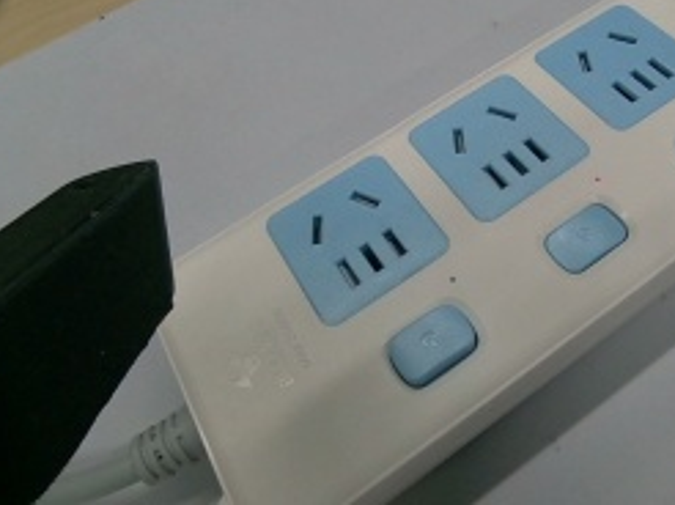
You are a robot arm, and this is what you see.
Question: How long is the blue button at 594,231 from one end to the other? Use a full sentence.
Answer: The span of the blue button at 594,231 along its longest direction is 1.7 centimetres.

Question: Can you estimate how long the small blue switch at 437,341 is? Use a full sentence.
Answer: Along its longest axis, the small blue switch at 437,341 measures 1.8 centimetres.

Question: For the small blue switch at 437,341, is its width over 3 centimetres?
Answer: No

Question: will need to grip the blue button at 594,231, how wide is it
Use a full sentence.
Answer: To fit around the blue button at 594,231, the fingers should spread 1.1 centimetres.

